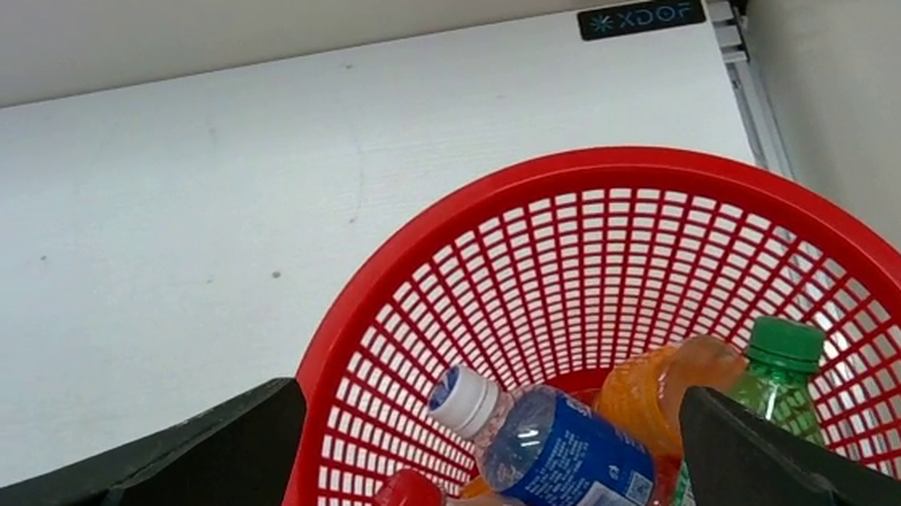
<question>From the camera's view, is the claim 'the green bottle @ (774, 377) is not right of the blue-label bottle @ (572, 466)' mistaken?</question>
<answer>Yes.</answer>
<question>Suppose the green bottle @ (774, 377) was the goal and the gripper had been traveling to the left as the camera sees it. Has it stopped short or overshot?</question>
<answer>Overshot.</answer>
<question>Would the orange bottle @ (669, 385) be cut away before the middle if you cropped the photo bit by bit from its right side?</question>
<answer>Yes.</answer>
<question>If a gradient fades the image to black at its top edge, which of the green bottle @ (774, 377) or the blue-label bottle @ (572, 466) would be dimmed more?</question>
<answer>The green bottle.</answer>
